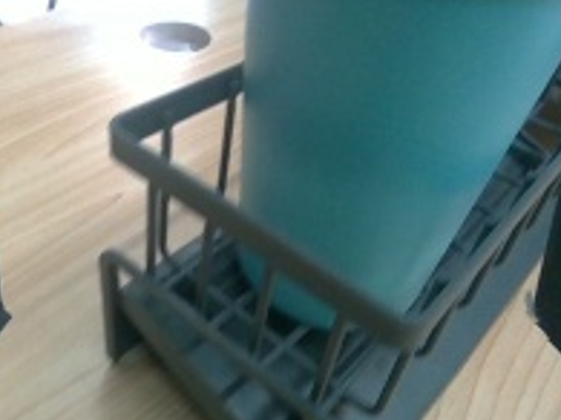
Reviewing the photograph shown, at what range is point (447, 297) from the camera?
0.434 feet

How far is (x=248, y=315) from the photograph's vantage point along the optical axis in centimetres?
18.9

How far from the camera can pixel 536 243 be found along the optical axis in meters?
0.287

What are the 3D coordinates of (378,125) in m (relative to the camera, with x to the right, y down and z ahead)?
(0.020, -0.018, 0.136)

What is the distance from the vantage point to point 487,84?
129mm

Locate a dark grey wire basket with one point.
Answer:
(277,317)

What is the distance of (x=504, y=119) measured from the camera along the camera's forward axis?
142mm

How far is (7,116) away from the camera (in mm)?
326

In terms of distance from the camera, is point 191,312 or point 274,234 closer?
point 274,234

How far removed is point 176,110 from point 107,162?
149 millimetres

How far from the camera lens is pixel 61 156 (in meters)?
0.307

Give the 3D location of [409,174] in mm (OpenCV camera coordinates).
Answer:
(29, -8, 144)

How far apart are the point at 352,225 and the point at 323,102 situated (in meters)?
0.035

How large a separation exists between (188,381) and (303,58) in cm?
10.9

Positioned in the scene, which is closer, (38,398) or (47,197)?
(38,398)

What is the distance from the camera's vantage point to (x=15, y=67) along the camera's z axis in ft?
1.195

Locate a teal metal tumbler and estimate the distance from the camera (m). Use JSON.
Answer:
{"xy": [384, 87], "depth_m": 0.129}

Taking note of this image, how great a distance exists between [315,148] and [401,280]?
2.03 inches
